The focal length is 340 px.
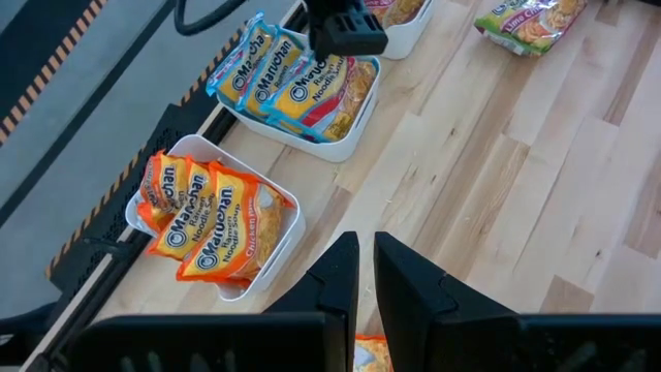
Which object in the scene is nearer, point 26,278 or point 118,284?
point 118,284

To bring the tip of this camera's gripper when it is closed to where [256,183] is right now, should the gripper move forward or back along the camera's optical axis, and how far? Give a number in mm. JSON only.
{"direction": "forward", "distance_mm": 294}

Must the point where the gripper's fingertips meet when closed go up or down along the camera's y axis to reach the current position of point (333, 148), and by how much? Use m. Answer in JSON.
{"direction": "up", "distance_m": 0.071}

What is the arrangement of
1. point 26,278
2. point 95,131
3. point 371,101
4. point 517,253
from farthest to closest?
point 95,131
point 26,278
point 371,101
point 517,253

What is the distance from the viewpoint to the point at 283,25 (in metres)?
0.552

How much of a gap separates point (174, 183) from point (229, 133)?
0.145 metres

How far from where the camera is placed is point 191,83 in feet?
5.318

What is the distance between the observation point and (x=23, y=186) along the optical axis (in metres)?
1.554

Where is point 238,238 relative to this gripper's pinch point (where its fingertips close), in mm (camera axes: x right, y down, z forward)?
(-117, 36, 265)

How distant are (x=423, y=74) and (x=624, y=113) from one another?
0.277 metres

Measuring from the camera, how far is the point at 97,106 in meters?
1.650

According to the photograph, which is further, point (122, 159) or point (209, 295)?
point (122, 159)

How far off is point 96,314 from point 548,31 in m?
0.744

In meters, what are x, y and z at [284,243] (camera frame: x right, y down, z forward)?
(-0.059, 0.065, 0.401)

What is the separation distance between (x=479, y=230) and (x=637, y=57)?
35.3 cm

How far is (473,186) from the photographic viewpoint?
0.451m

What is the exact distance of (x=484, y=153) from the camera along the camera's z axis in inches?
18.24

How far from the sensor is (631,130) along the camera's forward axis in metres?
0.446

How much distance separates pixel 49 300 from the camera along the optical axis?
4.512 feet

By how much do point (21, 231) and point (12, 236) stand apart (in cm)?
4.0

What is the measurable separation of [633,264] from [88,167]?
6.258 ft

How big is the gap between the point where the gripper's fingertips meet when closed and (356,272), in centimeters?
3.1

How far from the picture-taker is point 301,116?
40.4cm

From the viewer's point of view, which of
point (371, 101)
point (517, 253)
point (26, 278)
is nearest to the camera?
point (517, 253)

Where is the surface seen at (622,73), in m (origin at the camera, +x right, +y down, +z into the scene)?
(0.413, -0.164, 0.474)

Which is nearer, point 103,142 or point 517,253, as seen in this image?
point 517,253

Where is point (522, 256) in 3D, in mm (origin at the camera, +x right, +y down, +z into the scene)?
(235, 85, 414)
